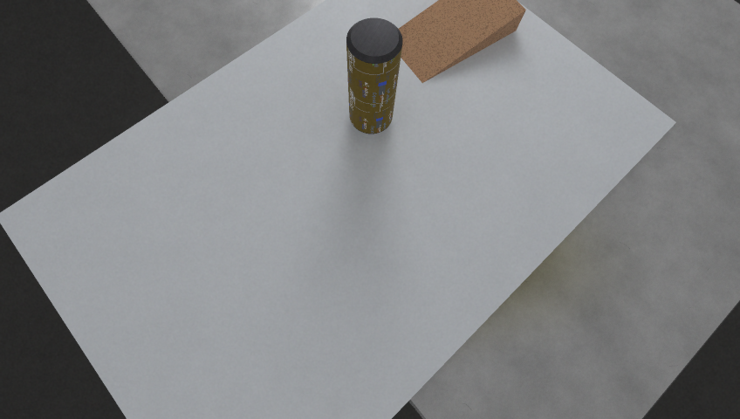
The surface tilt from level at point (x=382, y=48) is 0 deg.
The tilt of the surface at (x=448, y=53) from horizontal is 13 deg.
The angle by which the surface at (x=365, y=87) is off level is 90 deg.
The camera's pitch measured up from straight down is 20 deg.
